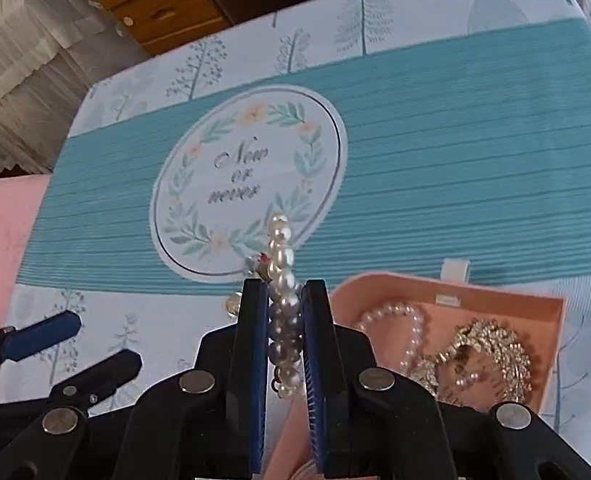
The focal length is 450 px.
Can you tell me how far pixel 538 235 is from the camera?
26.6cm

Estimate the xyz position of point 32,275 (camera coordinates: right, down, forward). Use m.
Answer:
(-0.336, 0.054, 0.495)

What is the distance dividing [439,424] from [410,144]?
0.979ft

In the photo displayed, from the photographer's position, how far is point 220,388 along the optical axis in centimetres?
8.2

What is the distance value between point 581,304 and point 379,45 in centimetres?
30.5

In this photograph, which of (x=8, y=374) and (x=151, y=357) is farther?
(x=8, y=374)

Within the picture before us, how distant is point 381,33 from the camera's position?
409mm

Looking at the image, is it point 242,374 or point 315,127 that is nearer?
point 242,374

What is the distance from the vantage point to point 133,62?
51.93 inches

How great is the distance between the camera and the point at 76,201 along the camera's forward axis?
0.515m

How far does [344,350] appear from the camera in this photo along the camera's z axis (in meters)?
0.097

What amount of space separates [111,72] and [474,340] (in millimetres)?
1378

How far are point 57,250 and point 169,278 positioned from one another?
0.680ft

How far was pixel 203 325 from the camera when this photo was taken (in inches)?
13.93

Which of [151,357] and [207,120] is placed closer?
[151,357]

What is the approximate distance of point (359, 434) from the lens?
3.07 inches

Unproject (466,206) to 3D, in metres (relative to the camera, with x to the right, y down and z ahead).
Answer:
(0.122, -0.022, 0.300)

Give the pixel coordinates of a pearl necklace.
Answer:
(281, 262)
